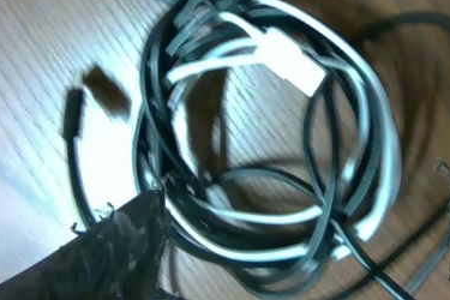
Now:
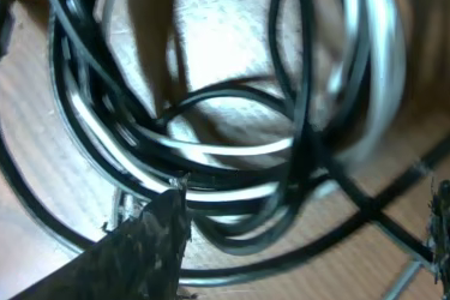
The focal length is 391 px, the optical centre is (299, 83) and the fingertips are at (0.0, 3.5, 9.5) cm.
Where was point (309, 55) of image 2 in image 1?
[336, 158]
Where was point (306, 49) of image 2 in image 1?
[334, 153]
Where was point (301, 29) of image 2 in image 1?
[330, 138]
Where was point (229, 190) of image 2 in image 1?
[263, 249]
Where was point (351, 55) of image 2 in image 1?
[362, 155]
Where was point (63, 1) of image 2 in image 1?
[149, 101]
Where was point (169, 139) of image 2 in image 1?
[212, 206]
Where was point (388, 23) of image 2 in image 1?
[392, 138]
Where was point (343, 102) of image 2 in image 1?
[355, 191]
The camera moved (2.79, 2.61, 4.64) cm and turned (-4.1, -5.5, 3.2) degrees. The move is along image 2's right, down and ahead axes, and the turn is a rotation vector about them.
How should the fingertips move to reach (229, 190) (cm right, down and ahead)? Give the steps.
Match in image 1: (263, 249)
Lens distortion: small
Corrected for the turn = (263, 249) rotated by (4.1, 5.5, -3.2) degrees = (309, 217)
Parallax in x = 309 − 229 = 80 px
Pixels from centre = 309 − 299 = 10 px
Depth = (focal length × move right − pixels from centre × move ahead) / parallax = (391 × 2.79 − 10 × 4.64) / 80 = (1090.89 − 46.4) / 80 = 1044.49 / 80 = 13.1 cm
Right of the camera = (x − centre x) × depth / focal length = (229 − 299) × 13.1 / 391 = -2.3 cm
Down from the camera = (y − centre y) × depth / focal length = (190 − 83) × 13.1 / 391 = 3.6 cm
From the fingertips = (right, down, depth) − fingertips = (-2.3, 3.6, 13.1) − (0.0, 3.5, 9.5) = (-2.3, 0.1, 3.6) cm
Between the fingers? no
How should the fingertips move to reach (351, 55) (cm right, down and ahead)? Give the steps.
Match in image 1: (362, 155)
Lens distortion: small
Corrected for the turn = (362, 155) rotated by (4.1, 5.5, -3.2) degrees = (404, 123)
Parallax in y = 123 − 55 = 68 px
Pixels from centre = 123 − 83 = 40 px
Depth = (focal length × move down − pixels from centre × move ahead) / parallax = (391 × 2.61 − 40 × 4.64) / 68 = (1020.51 − 185.6) / 68 = 834.91 / 68 = 12.3 cm
Right of the camera = (x − centre x) × depth / focal length = (351 − 299) × 12.3 / 391 = 1.6 cm
Down from the camera = (y − centre y) × depth / focal length = (55 − 83) × 12.3 / 391 = -0.9 cm
From the fingertips = (right, down, depth) − fingertips = (1.6, -0.9, 12.3) − (0.0, 3.5, 9.5) = (1.6, -4.4, 2.8) cm
Between the fingers? no
